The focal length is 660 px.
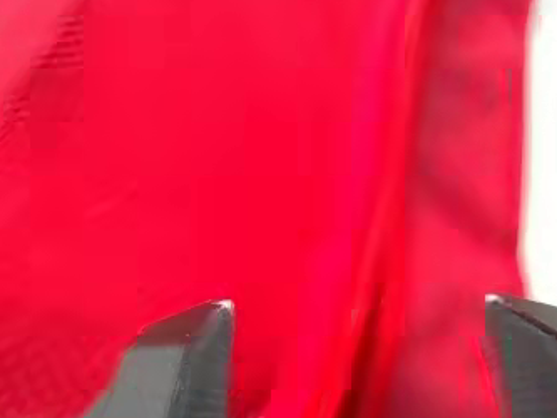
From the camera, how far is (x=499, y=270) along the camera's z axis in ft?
0.566

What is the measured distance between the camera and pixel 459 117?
20.1 cm

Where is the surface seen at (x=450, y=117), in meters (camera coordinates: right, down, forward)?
(0.052, -0.027, 0.201)

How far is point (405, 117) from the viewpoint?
192mm

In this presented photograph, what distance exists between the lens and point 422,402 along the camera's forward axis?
5.59 inches

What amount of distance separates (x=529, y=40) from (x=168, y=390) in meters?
0.196

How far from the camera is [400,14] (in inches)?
8.42

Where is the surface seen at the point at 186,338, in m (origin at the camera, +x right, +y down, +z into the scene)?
(-0.011, 0.016, 0.080)

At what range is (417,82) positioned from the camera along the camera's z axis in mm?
203

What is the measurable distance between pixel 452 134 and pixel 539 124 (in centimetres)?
2.9

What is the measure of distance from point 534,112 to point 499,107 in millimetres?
11

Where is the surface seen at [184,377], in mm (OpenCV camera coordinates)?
(-10, 19, 72)

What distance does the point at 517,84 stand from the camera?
0.215 metres

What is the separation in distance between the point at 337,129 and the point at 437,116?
35 mm

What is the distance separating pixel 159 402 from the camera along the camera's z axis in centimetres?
6.9

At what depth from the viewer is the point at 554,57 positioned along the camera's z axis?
22.1 cm
